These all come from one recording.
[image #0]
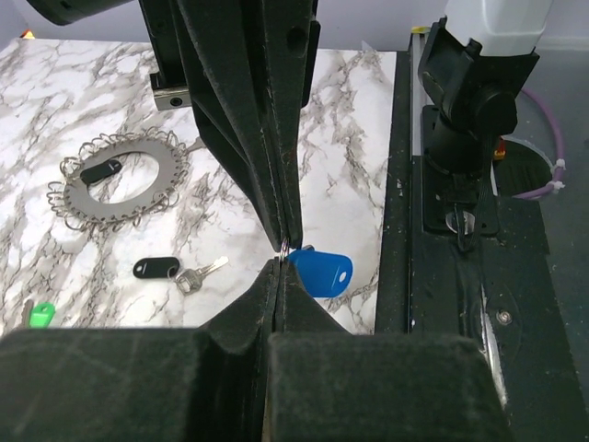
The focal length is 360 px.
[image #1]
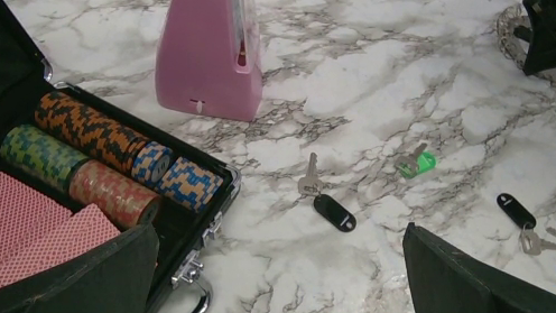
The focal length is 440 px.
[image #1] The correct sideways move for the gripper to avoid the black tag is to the left.
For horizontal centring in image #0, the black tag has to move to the right.
